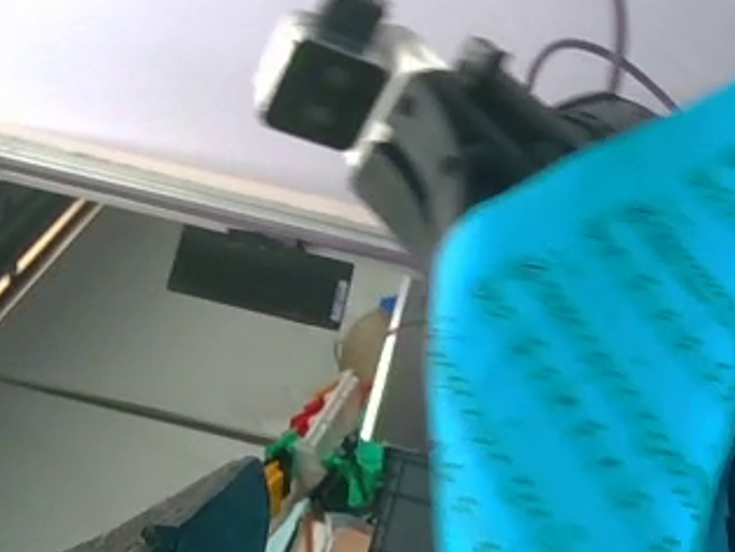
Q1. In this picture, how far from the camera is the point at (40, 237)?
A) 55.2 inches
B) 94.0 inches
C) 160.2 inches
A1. C

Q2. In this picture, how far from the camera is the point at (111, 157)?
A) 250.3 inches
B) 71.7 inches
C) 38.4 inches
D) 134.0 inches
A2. C

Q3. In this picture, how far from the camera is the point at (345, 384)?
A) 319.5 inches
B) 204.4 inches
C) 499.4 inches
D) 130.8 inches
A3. D

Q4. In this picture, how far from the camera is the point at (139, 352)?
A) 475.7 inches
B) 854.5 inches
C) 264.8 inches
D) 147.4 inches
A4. D

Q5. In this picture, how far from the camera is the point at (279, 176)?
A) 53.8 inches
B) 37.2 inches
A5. B

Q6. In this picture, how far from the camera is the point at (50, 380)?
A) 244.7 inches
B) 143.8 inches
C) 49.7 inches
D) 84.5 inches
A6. B

